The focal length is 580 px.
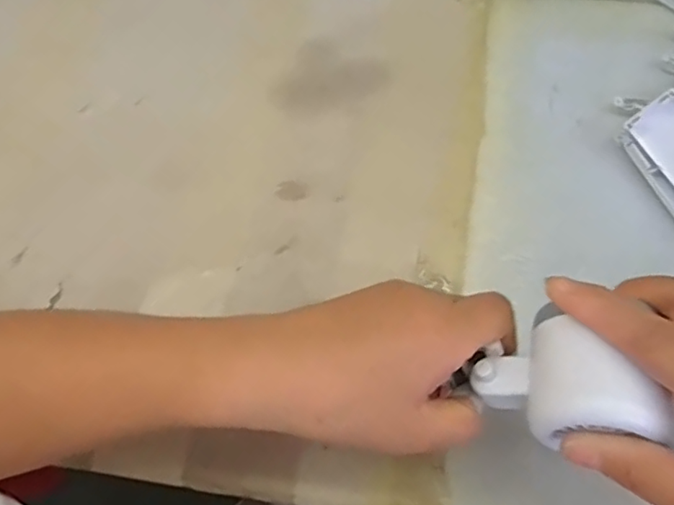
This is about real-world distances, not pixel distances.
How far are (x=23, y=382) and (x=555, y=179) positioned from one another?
32.6cm

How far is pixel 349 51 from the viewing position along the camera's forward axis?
458mm

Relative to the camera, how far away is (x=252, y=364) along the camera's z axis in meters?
0.243

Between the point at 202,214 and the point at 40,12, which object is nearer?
the point at 202,214

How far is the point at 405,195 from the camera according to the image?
0.404 m

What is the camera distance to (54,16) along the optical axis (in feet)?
1.642

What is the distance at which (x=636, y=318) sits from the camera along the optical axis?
0.201 m

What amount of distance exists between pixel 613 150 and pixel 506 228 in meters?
0.104

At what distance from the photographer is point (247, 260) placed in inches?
15.85

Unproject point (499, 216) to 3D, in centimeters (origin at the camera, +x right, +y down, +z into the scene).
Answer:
(11.3, -2.5, 38.7)

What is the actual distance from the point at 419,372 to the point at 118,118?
339 mm

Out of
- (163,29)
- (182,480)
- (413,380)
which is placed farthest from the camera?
(163,29)

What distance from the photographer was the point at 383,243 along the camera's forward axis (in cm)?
39.5

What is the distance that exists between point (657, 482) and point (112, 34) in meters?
0.489

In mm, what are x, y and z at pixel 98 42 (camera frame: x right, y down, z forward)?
(-191, -171, 489)

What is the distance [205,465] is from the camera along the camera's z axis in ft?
1.201

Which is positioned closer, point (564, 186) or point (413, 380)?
point (413, 380)

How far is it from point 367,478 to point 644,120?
0.942 ft

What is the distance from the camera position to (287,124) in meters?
0.436

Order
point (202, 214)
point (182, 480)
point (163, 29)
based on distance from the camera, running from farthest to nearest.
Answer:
point (163, 29)
point (202, 214)
point (182, 480)

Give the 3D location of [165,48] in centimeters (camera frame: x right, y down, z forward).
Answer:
(-13.5, -16.5, 47.6)

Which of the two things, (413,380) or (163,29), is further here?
(163,29)

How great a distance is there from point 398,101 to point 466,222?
0.114 metres
